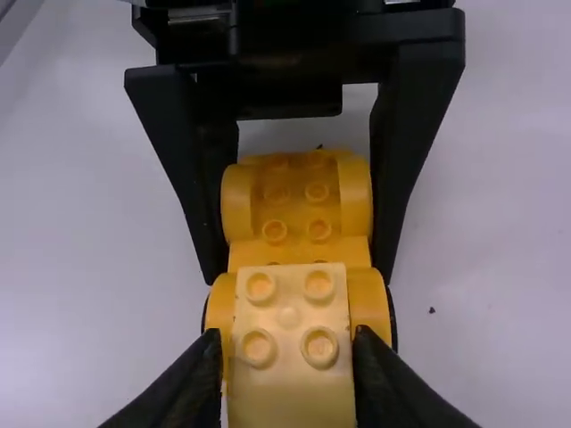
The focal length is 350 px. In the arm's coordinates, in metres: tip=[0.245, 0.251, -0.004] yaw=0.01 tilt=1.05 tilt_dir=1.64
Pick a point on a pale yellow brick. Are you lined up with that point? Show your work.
Pale yellow brick: at (290, 366)
Going straight down, the gripper lands at: (289, 346)
Offset right in the image ~ 0.000 m
Offset up in the image ~ -0.006 m
Image right, in the arm's axes = (cos(yaw), sin(yaw)) = (cos(0.01), sin(0.01)) = (1.000, 0.010)
Image up, in the arm's axes = (-sin(yaw), cos(yaw)) = (-0.010, 1.000)
Move = offset right * image right + offset up * image up = 0.000 * (1.000, 0.010) + (-0.006) * (-0.010, 1.000) = (0.000, -0.006) m
New position = tip + move = (0.245, 0.251) + (0.000, -0.006) = (0.245, 0.245) m
Distance to move = sqrt(0.000**2 + (-0.006)**2) = 0.006 m
Lined up (within 0.02 m)? 0.006 < 0.02, so yes
